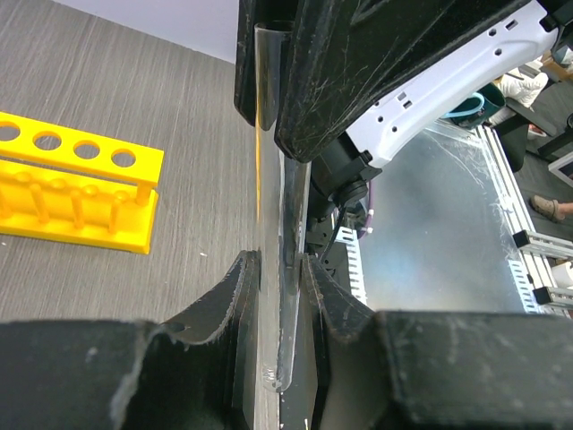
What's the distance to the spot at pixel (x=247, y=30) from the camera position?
9.3 cm from the camera.
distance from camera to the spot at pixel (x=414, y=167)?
Roughly 66.7 cm.
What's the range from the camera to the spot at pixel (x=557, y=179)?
About 280.8 cm.
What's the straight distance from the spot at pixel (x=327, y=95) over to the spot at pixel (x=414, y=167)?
62.3 cm
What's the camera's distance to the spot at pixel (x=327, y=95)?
Around 9.1 cm.
